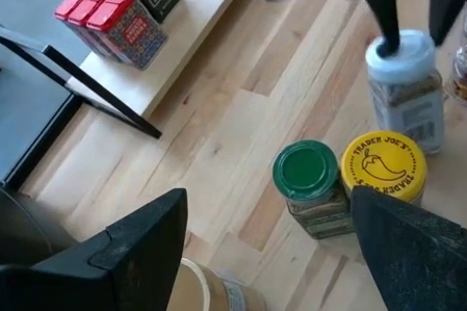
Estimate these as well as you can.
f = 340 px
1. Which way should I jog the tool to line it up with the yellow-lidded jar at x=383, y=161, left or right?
right
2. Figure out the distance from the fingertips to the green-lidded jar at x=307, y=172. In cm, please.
12.1 cm
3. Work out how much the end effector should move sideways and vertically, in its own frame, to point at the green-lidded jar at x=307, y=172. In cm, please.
right 3.8 cm and down 3.9 cm
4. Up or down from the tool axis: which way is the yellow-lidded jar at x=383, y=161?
down
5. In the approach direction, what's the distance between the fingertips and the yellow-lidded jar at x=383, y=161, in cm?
9.3 cm
